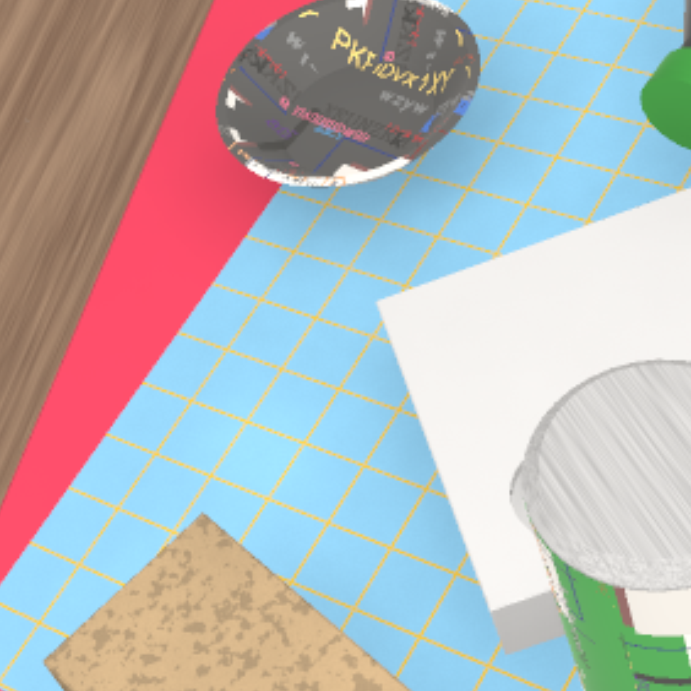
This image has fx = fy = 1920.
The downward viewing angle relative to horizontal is 51 deg.
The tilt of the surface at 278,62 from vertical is 42 deg.
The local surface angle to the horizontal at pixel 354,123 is 0 deg.
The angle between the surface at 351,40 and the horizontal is 47 deg.
